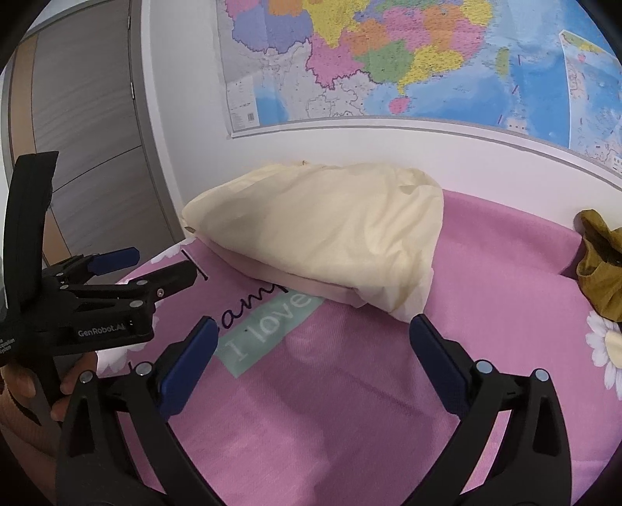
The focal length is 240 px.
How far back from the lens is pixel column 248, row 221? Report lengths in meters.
0.255
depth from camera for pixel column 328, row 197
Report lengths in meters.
0.238
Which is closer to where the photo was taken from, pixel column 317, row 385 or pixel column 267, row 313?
pixel column 317, row 385
